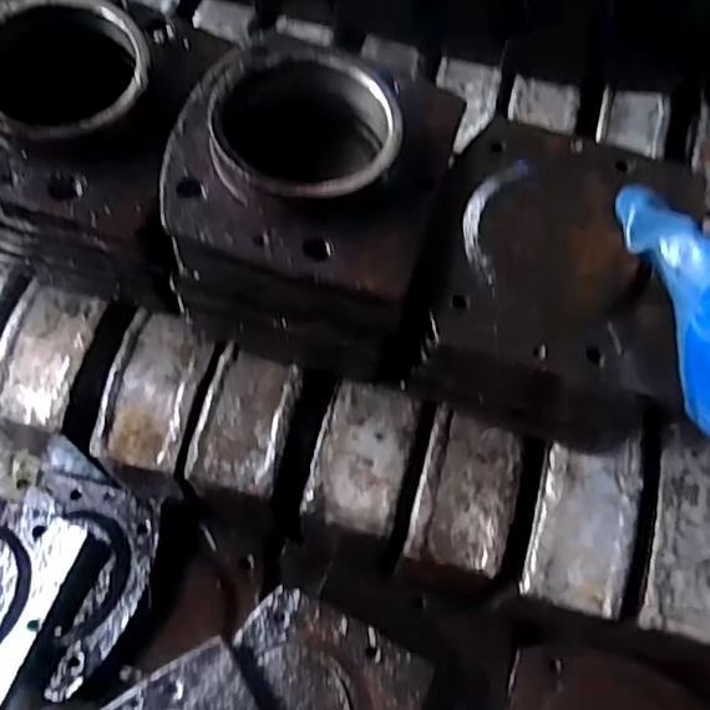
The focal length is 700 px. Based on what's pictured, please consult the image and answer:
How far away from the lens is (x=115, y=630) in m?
0.54

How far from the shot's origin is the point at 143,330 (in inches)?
19.47

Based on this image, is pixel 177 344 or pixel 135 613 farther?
pixel 135 613

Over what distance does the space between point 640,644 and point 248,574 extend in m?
0.32

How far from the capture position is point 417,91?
425mm

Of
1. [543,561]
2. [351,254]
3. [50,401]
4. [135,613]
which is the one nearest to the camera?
[351,254]

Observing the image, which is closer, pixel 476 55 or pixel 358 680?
pixel 358 680

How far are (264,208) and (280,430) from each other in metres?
0.15

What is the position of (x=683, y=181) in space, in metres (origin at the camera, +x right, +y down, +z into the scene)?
(0.193, -0.102, 0.413)

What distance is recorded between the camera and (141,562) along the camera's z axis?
0.56 m

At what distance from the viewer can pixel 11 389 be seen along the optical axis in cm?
48.3

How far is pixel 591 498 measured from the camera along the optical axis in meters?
0.44

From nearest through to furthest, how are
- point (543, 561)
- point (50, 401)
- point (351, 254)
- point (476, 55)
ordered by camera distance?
point (351, 254), point (543, 561), point (50, 401), point (476, 55)

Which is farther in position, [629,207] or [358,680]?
[358,680]

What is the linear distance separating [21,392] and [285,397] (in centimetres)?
18.3

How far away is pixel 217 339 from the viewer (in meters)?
0.49

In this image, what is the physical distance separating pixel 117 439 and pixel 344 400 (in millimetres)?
154

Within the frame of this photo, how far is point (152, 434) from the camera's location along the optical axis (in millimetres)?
471

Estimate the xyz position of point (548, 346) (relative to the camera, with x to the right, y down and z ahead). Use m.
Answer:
(0.102, -0.004, 0.370)

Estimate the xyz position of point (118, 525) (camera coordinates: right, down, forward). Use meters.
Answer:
(-0.194, 0.140, 0.578)

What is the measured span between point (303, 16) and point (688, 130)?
0.35 metres

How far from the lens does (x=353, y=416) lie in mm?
462

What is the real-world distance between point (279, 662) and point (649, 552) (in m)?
0.26
